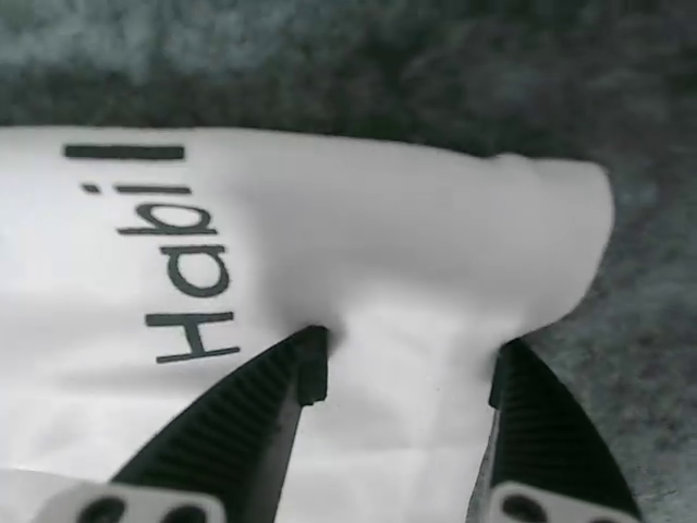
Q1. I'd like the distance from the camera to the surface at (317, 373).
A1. The camera is 4.7 inches from the surface at (317, 373).

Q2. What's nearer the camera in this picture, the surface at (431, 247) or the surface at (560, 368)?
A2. The surface at (431, 247), it seems.

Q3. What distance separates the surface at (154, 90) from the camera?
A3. Around 3.4 inches.

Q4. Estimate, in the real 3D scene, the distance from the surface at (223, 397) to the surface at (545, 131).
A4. It's about 3.2 inches.

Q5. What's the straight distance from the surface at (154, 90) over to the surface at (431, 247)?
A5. Around 2.4 inches, point to point.

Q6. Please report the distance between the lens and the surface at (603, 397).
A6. Maybe 5.5 inches.

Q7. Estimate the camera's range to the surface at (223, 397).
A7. 3.9 inches from the camera.

